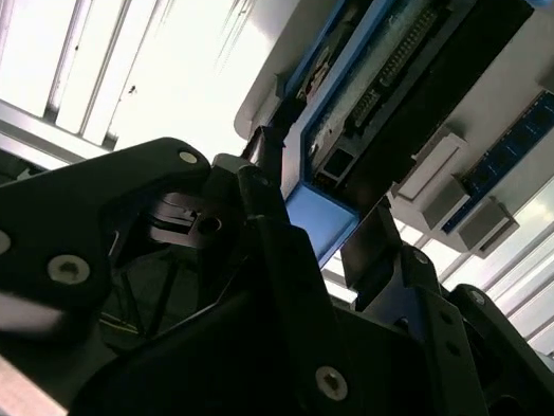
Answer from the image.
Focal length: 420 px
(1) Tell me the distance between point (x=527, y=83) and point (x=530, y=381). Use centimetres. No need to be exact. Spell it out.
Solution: twenty-two centimetres
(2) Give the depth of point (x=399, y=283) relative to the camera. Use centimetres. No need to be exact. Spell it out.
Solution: eleven centimetres
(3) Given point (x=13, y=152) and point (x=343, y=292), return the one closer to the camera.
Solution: point (x=13, y=152)
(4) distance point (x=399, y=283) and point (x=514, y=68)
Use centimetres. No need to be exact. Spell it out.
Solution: twenty centimetres
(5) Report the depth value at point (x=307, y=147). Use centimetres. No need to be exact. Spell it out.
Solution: thirteen centimetres
